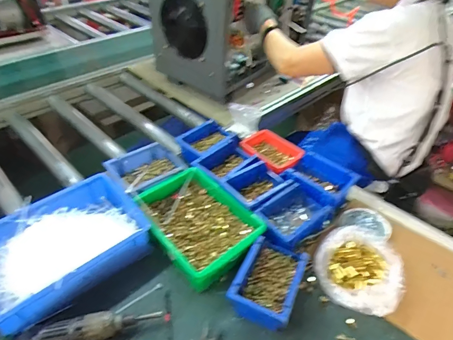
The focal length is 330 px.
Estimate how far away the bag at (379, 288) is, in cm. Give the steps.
Edges: (314, 271), (404, 271)
Real span ≈ 17.4 cm
Span in the image = 404 - 314 = 90 px
Distance = focal length × real span / span in the image = 330 × 17.4 / 90 = 63.8 cm
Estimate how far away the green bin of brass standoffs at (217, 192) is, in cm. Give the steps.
Edges: (163, 180), (233, 266)
Real span ≈ 23.5 cm
Span in the image = √((233 - 163)² + (266 - 180)²) = 111 px
Distance = focal length × real span / span in the image = 330 × 23.5 / 111 = 69.9 cm
